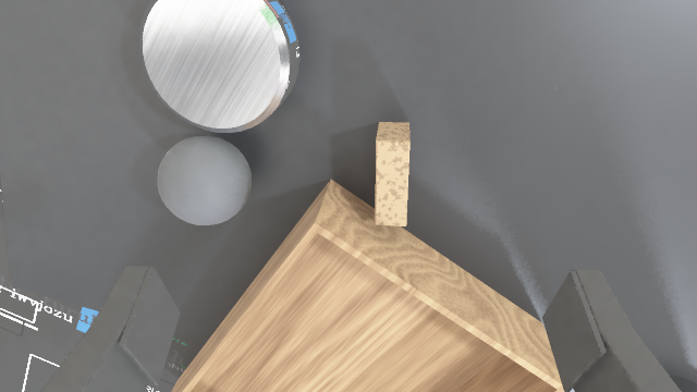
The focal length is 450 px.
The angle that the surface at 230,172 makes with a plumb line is 27 deg.
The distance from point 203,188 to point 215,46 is 8 cm.
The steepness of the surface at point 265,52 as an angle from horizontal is 0 deg.
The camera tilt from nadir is 27 deg.
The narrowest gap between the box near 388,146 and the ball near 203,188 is 8 cm.
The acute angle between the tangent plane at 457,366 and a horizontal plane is 0 deg.
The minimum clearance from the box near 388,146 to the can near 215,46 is 6 cm.
